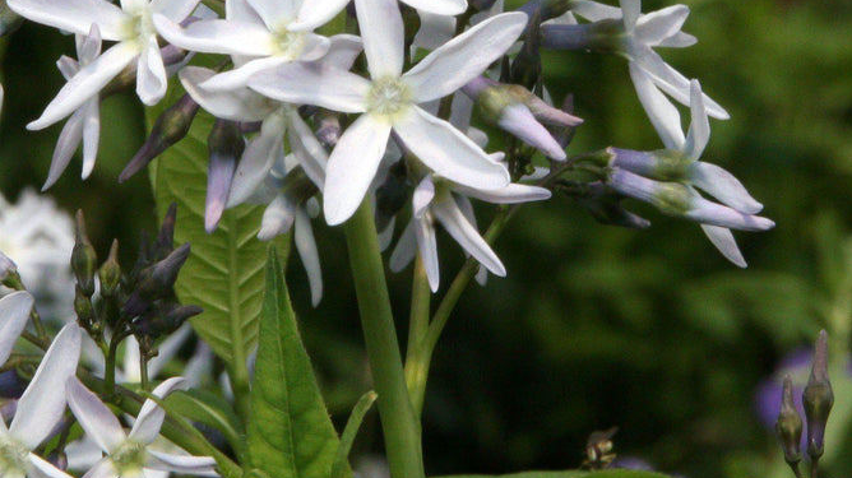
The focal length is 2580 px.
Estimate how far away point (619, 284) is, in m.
0.653
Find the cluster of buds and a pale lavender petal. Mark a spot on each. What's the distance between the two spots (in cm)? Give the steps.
Cluster of buds: pixel (129, 291), depth ≈ 24.2 cm
Pale lavender petal: pixel (378, 14), depth ≈ 21.7 cm
Difference in the image plane ≈ 3.4 cm
Depth difference = 24.2 − 21.7 = 2.5 cm
Distance = √(difference in the image plane² + depth difference²) = √(3.4² + 2.5²) = 4.2 cm
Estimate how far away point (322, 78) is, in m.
0.216
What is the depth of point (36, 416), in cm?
22.0
